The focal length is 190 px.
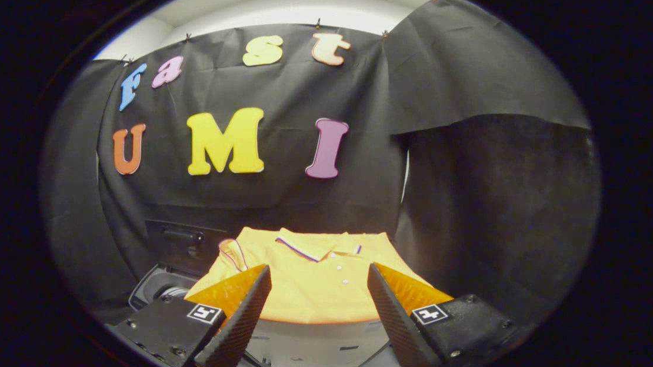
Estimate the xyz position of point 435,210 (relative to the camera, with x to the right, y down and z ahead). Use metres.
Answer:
(0.395, 0.108, 0.597)

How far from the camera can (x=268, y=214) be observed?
2.727ft

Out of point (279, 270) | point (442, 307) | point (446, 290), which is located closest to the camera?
point (442, 307)

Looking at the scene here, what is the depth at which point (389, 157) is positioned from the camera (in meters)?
0.786

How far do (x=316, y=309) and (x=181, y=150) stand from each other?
893 millimetres

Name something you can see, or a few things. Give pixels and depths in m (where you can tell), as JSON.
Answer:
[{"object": "washing machine", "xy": [162, 284]}, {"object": "yellow polo shirt", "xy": [318, 278], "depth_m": 0.282}]

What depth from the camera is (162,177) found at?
0.698 metres

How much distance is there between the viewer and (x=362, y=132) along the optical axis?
0.835 m

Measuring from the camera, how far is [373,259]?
33.5cm

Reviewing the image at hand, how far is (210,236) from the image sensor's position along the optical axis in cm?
46.8

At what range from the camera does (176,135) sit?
0.647m

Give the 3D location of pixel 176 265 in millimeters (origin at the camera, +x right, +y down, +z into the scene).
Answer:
(-555, 337, 459)

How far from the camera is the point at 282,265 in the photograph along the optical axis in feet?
1.028

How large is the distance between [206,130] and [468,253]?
3.710 feet

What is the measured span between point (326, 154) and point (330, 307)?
71.2 centimetres

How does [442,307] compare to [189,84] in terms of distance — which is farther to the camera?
[189,84]

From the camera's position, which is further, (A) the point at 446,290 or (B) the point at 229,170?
(B) the point at 229,170

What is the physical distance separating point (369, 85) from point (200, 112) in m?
0.818
